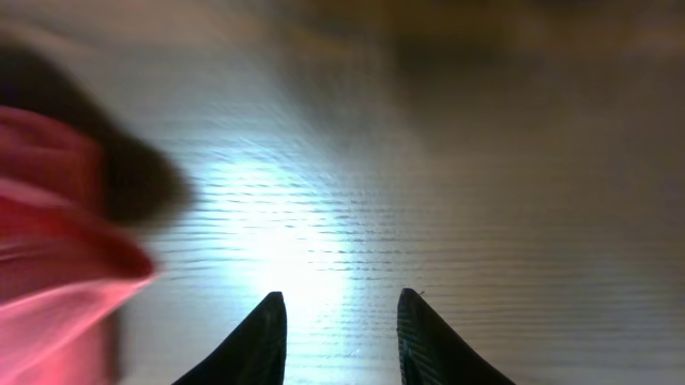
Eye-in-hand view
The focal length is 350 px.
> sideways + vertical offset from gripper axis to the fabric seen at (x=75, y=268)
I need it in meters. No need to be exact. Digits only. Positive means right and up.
[-0.08, +0.00]
